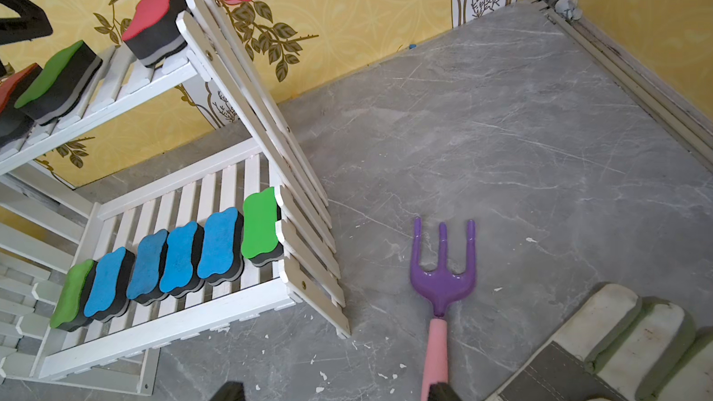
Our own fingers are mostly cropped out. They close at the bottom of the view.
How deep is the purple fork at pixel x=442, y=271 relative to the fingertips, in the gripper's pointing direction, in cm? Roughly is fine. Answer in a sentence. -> The approach depth from the fingertips to the purple fork at pixel x=442, y=271 is about 23 cm.
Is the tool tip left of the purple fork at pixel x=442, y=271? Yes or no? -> yes
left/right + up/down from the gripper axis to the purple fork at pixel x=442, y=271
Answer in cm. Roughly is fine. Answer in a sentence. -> To line the gripper up with the purple fork at pixel x=442, y=271 in its own frame, it should move 13 cm to the right and 12 cm down.
